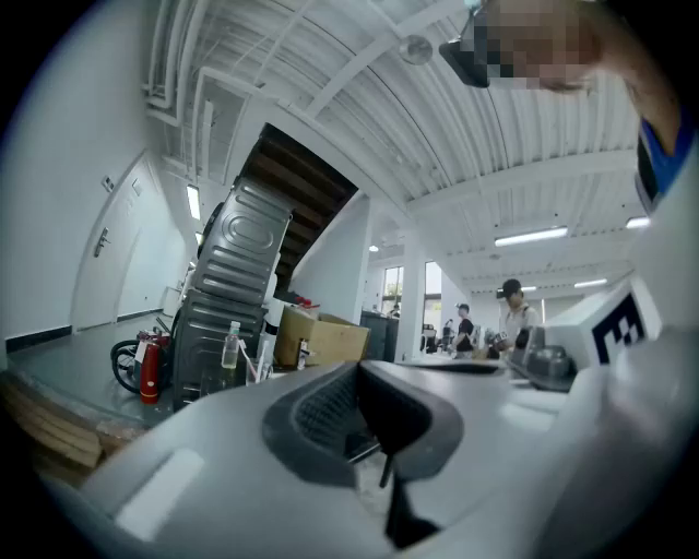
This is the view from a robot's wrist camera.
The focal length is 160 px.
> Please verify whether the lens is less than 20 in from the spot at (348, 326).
no
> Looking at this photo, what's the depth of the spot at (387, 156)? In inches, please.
64.3 in, roughly.
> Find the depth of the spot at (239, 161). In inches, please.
I'd say 57.2 in.
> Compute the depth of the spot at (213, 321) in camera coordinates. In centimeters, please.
82.6 cm or so.
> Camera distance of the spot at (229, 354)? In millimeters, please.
I'd say 593 mm.
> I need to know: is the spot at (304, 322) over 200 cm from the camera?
no
